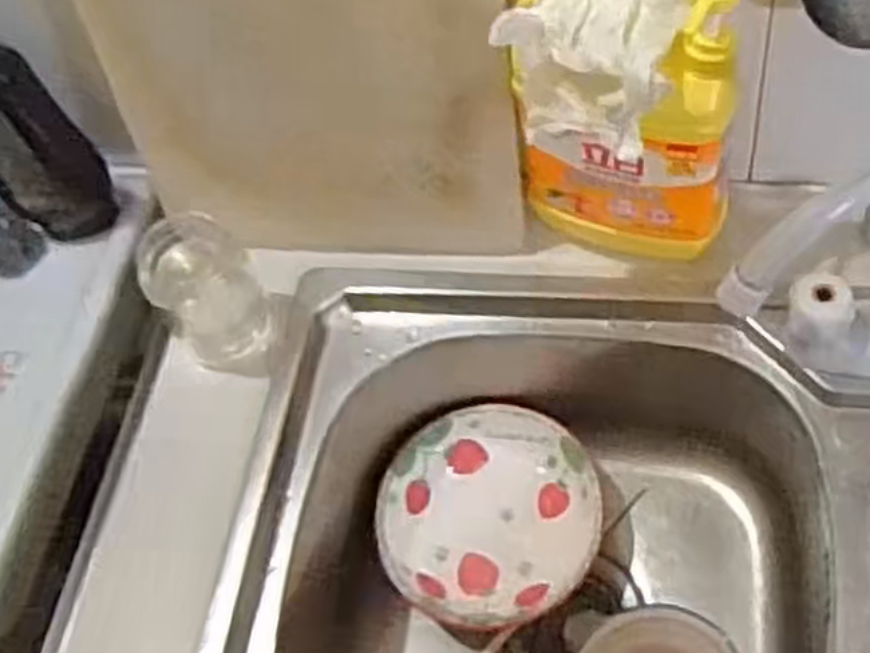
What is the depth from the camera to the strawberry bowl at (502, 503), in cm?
80.1
